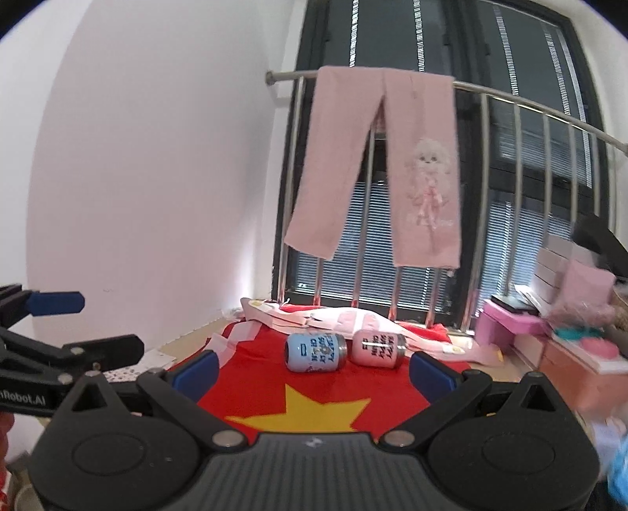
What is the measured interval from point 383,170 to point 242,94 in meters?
0.533

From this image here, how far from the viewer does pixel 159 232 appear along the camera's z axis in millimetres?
572

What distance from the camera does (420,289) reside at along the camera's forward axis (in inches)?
38.75

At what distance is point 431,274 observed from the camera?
3.169 feet

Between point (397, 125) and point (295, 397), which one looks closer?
point (295, 397)

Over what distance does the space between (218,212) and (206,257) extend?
13.5cm

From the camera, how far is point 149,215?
0.531 metres

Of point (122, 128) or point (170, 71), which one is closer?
point (122, 128)

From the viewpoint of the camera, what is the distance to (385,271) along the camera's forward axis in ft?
3.216

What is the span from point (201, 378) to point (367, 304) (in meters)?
0.929

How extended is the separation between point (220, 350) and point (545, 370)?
0.738m

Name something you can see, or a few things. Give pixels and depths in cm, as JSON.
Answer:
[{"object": "blue printed cylindrical cup", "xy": [315, 353], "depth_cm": 56.6}, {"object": "pink printed cylindrical cup", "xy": [378, 349], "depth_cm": 61.0}]

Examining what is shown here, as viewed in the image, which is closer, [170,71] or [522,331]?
[170,71]

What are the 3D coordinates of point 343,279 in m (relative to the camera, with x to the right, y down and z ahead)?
(0.096, -0.017, 1.023)

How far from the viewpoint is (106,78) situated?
12.08 inches

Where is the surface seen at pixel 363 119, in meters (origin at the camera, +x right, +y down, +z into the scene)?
(0.150, -0.524, 0.813)

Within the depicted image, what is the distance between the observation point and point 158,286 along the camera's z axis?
59.3cm

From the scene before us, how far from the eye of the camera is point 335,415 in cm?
44.4
